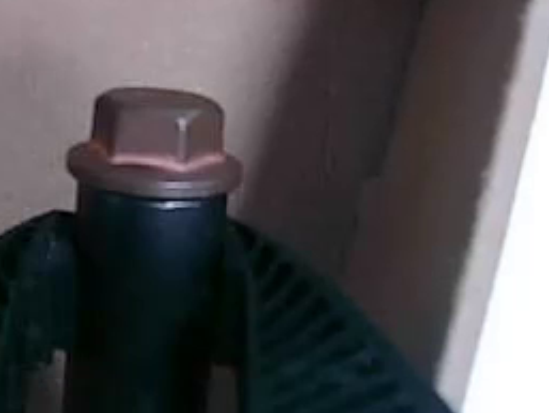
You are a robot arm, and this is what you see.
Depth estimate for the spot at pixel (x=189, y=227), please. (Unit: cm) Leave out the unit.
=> 12.2
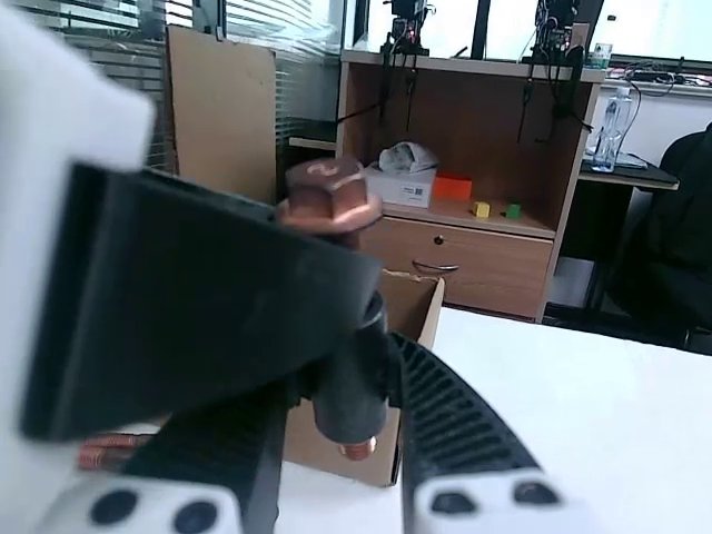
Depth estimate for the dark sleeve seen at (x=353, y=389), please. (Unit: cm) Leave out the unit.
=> 12.3
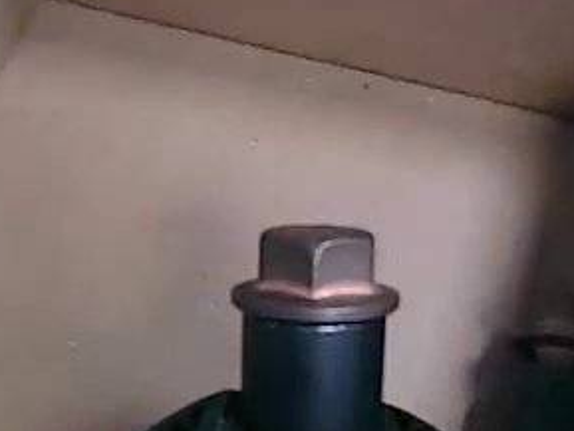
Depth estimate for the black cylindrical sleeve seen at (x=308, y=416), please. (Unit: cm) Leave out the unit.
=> 11.7
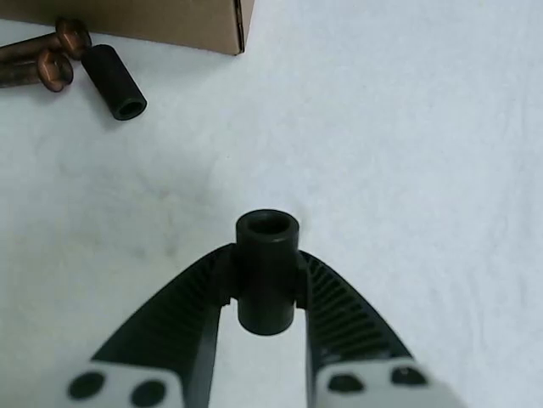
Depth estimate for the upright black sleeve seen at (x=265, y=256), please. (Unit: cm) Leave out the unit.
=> 11.8
